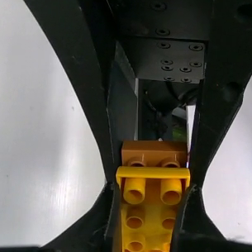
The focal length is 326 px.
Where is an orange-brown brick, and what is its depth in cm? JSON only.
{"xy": [154, 153], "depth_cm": 15.8}
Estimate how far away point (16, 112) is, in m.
0.42
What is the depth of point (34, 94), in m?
0.45
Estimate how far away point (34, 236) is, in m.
0.40
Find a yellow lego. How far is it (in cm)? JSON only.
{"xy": [151, 220], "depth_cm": 10.0}
